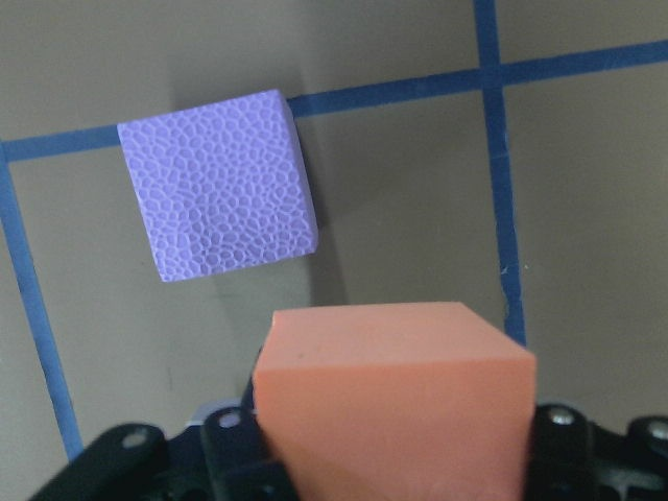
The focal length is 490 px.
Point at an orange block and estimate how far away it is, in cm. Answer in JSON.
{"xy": [402, 402], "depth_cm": 10.5}
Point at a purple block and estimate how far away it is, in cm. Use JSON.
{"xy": [219, 176], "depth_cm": 17.2}
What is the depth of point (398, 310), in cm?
15.6
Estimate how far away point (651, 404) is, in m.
0.261
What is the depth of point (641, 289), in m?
0.250
